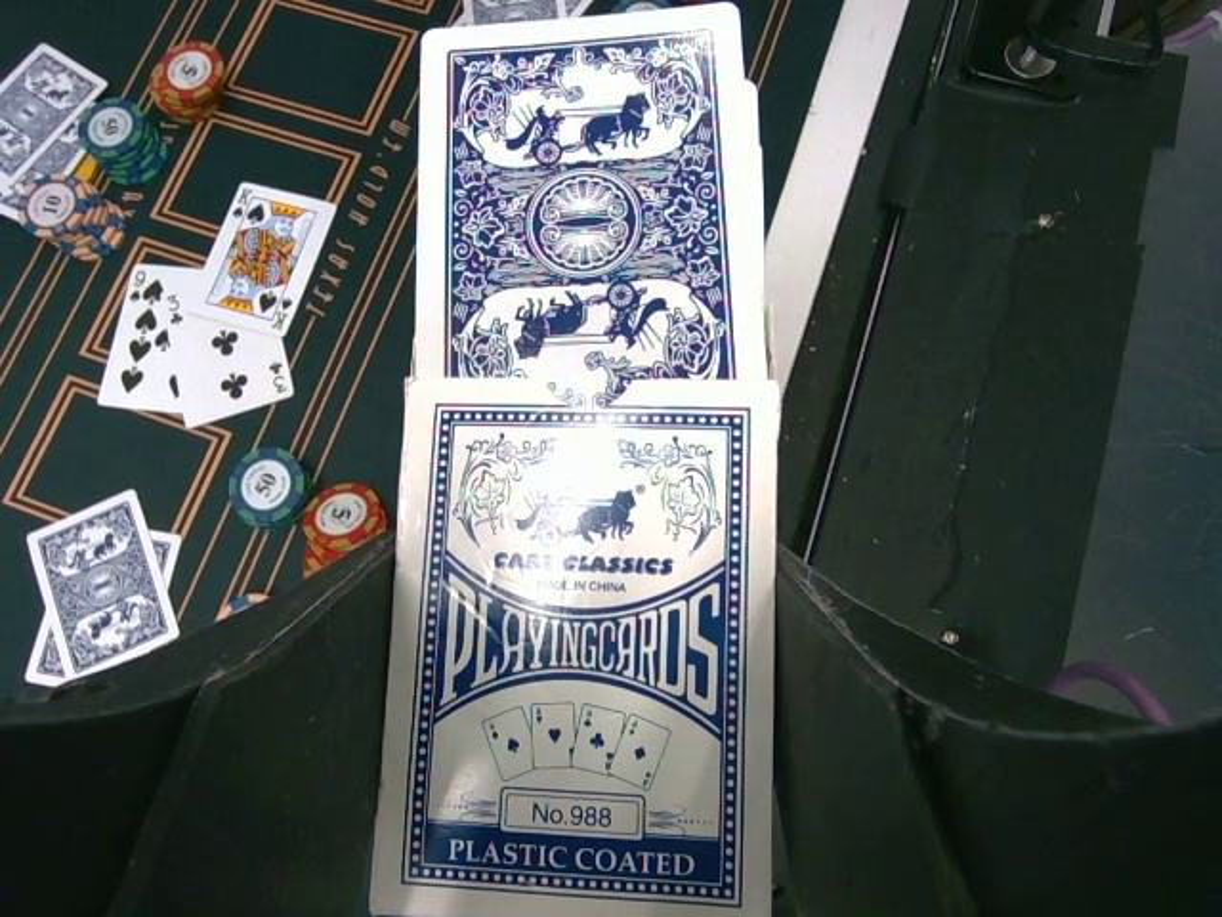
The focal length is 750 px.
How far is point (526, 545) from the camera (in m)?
0.127
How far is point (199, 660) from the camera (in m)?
0.084
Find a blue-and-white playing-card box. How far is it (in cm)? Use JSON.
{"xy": [579, 744], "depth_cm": 12.0}
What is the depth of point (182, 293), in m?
0.434
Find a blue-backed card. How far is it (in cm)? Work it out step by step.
Pixel: (96, 558)
Edges: (45, 602), (158, 567)
Size in pixels = sqrt((158 - 45)^2 + (602 - 567)^2) = 118 px
Actual size ≈ 6.3 cm
Distance from the camera = focal length * actual size / size in pixels = 750 * 6.3 / 118 = 40.0 cm
